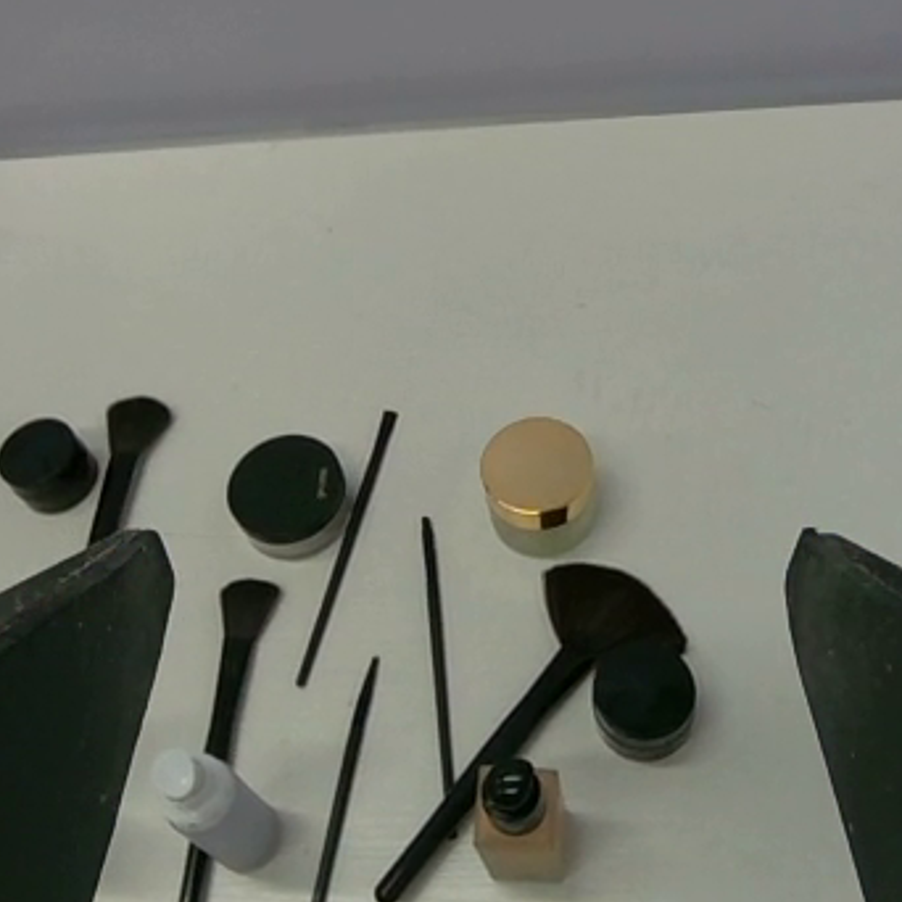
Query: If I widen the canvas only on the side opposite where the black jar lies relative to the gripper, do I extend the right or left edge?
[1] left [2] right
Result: [1] left
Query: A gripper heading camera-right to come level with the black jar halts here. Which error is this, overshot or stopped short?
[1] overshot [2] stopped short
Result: [2] stopped short
